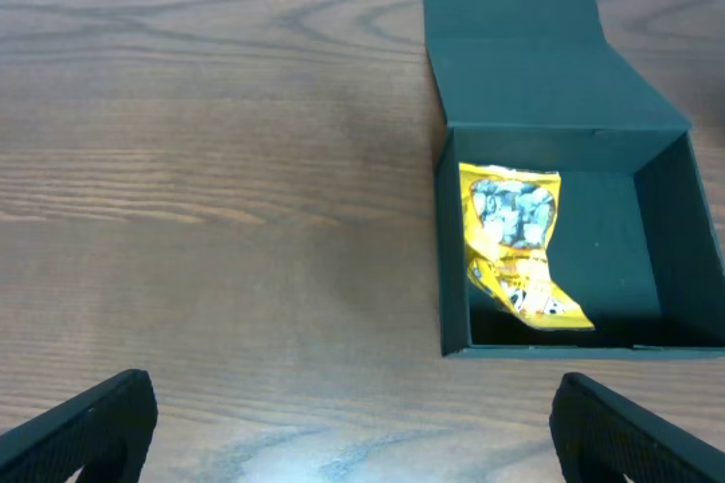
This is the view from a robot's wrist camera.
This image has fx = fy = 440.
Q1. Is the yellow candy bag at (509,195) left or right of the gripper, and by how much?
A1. right: 0.141m

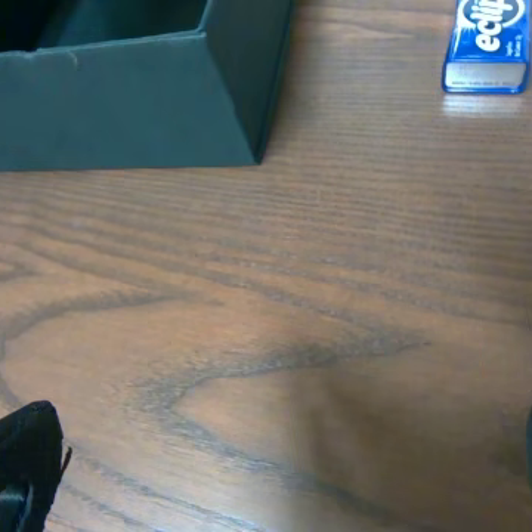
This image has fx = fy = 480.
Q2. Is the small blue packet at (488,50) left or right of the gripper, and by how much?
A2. right: 0.094m

